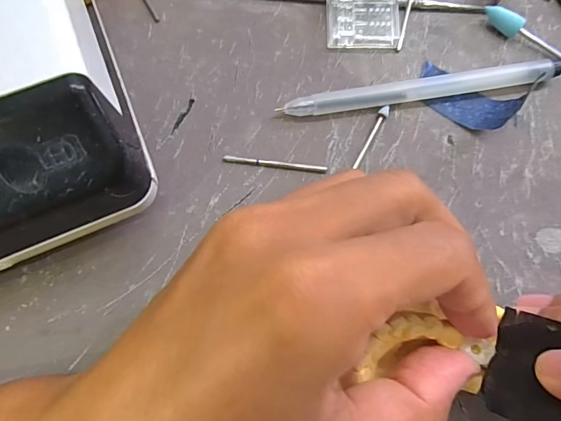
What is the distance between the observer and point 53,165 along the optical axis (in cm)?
10.7

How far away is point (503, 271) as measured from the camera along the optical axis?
0.537ft

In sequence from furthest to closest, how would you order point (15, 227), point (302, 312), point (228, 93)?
point (228, 93), point (15, 227), point (302, 312)

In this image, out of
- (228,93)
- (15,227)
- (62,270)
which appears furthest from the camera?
(228,93)

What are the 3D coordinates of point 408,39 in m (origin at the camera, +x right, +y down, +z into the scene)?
(0.062, -0.083, 0.189)

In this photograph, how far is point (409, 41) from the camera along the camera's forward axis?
0.189m

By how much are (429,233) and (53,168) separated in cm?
10.1

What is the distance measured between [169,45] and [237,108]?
47mm

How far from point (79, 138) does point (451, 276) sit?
0.103 meters

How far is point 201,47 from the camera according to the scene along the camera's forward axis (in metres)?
0.183

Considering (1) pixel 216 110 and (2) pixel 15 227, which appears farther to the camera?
(1) pixel 216 110

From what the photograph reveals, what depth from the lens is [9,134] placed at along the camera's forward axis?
0.335ft

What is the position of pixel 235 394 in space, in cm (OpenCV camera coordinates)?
(-0.9, 3.7, 8.6)

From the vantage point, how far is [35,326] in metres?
0.150

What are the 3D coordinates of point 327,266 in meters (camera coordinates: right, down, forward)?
(0.010, 0.011, 0.088)

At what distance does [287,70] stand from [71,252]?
121mm

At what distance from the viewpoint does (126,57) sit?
180 mm

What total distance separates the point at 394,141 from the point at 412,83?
29 mm

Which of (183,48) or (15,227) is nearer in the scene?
(15,227)

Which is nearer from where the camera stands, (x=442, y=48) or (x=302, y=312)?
(x=302, y=312)

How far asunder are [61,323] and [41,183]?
2.60 inches

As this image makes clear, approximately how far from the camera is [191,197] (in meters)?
0.165

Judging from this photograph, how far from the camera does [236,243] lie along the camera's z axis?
99 mm
